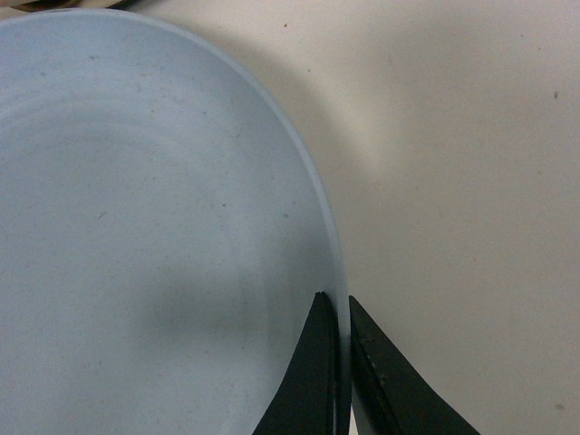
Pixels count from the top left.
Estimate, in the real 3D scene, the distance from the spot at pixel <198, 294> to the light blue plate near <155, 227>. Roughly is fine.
3 centimeters.
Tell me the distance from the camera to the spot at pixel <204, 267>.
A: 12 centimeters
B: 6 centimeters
A: 12 centimeters
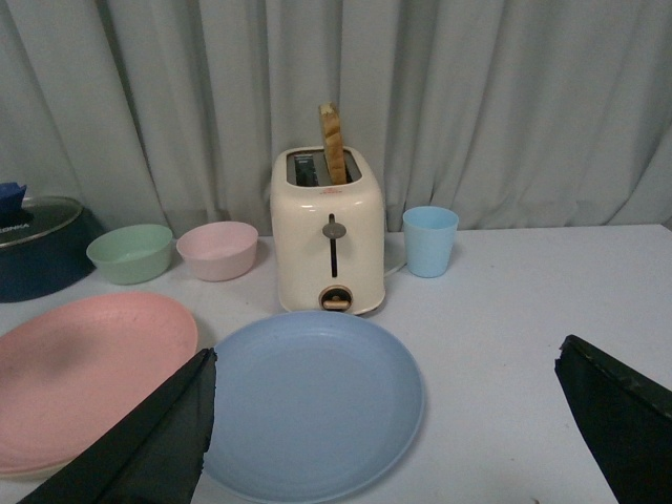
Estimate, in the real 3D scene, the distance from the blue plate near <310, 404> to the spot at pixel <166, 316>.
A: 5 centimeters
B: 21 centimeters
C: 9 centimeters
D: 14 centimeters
B: 21 centimeters
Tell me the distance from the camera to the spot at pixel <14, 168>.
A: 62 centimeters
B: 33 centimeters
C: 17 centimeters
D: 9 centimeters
A: 62 centimeters
